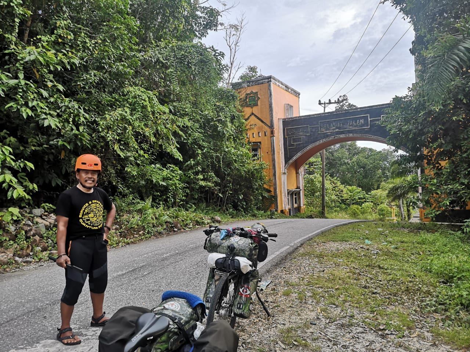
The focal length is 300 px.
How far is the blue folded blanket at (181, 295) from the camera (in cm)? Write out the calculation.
Endpoints: (163, 293), (205, 308)
True size ≈ 28.1 cm
Size in the image = √((205 − 163)² + (308 − 293)²) = 45 px
Distance from the camera = focal length × true size / size in the image = 300 × 28.1 / 45 = 187.3 cm
